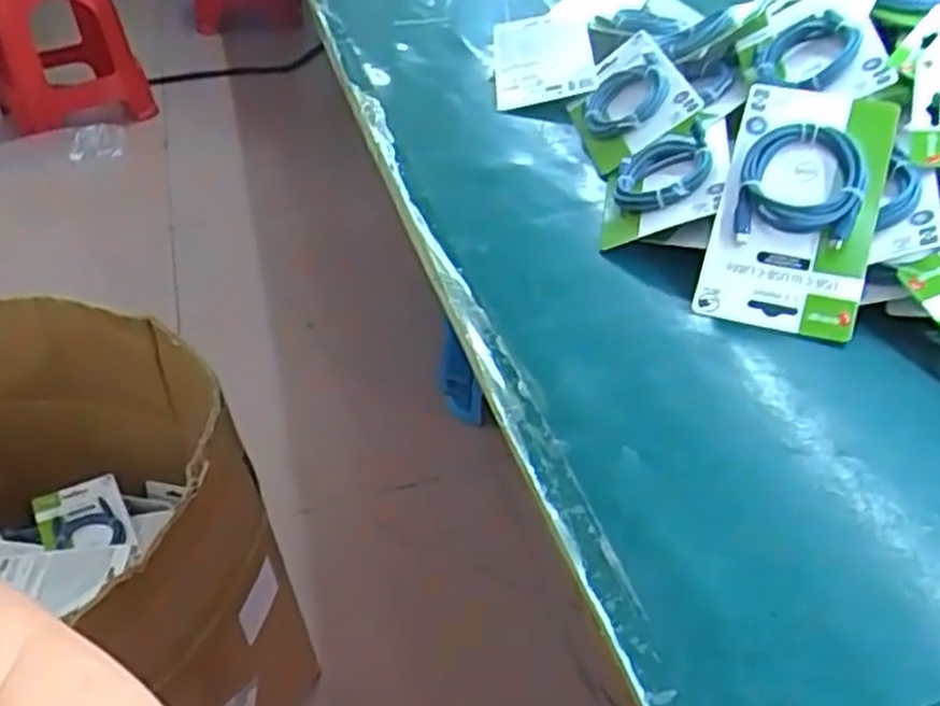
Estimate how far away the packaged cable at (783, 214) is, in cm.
55.1
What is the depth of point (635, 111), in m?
0.740
